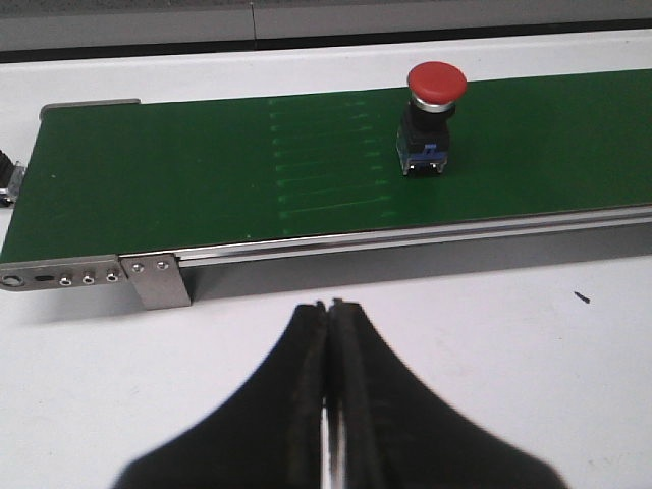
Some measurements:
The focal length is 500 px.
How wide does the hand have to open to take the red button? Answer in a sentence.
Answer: The width of the red button is 3.5 cm.
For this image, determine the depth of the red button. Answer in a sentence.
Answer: The scene depth at the red button is 30.9 cm.
